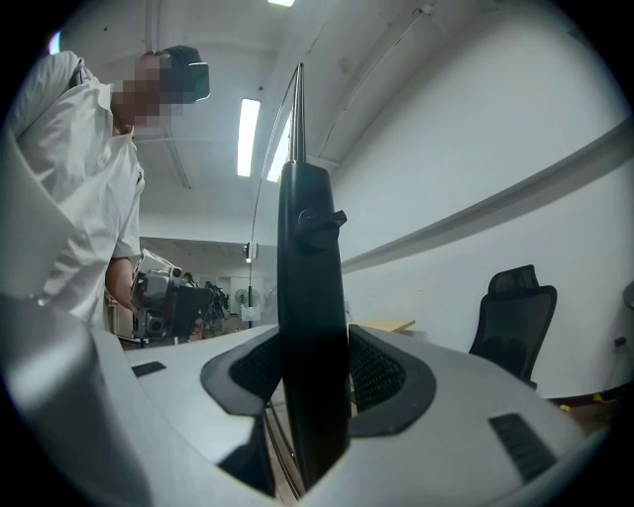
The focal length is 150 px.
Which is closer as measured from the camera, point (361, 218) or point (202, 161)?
point (361, 218)

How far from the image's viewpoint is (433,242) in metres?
1.147

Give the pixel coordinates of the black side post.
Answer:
[308, 257]

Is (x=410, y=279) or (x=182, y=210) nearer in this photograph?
(x=410, y=279)

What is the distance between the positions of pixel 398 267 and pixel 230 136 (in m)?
3.127

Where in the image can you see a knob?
(319, 224)

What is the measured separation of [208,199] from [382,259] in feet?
12.885

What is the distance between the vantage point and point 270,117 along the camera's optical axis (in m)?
1.701

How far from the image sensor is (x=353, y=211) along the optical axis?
2149 millimetres

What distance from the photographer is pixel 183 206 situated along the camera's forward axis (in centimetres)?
272.9

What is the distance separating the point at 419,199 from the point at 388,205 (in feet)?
1.260

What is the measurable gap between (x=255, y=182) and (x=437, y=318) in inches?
151.99

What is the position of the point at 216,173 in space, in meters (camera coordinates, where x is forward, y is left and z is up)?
(2.658, 2.183, 1.696)

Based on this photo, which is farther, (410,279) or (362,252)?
(362,252)

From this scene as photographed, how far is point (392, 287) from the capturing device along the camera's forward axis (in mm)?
1555

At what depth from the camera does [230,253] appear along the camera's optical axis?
6492 millimetres

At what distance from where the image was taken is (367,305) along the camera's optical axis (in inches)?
75.94

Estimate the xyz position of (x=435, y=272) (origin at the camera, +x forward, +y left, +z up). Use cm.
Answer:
(111.7, -104.4, -18.4)

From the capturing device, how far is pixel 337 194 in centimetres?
257.5
